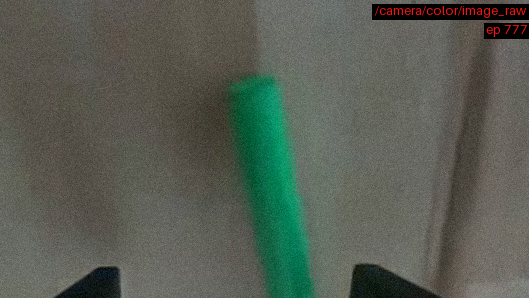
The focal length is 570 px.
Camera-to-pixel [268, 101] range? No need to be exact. Estimated at 10 cm.
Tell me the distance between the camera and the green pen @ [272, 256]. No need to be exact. Maybe 11 cm.
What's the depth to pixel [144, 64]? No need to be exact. Its depth is about 10 cm.
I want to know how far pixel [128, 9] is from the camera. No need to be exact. About 10 cm from the camera.
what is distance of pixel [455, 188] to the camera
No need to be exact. Somewhere near 12 cm.
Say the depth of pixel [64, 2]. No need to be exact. 9 cm.
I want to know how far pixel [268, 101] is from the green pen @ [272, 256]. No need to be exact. Roughly 3 cm.
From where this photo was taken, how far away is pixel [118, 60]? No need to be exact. That's 10 cm.
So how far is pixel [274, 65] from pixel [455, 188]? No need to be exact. They're about 5 cm apart.
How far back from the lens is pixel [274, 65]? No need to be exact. I'd say 10 cm.
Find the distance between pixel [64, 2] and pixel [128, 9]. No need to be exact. roughly 1 cm
